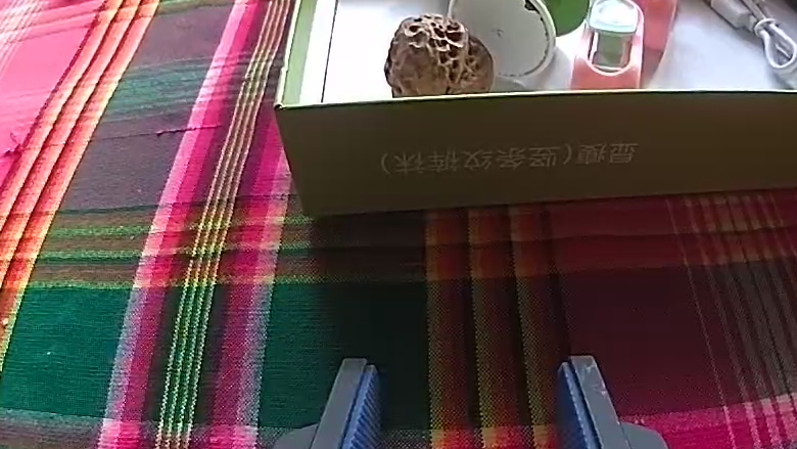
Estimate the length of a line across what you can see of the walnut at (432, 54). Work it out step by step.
Actual size ≈ 2.6 cm
Opposite edges: (388, 56), (488, 52)
Size in the image = sqrt((488 - 388)^2 + (56 - 52)^2) = 100 px
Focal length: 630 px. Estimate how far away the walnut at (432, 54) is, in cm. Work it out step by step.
Distance = focal length * actual size / size in the image = 630 * 2.6 / 100 = 16.4 cm
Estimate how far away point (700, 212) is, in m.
0.16
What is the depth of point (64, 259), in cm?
14.8
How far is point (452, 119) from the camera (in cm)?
12.9
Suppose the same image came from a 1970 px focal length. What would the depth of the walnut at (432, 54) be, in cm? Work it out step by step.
Distance = focal length * actual size / size in the image = 1970 * 2.6 / 100 = 51.2 cm
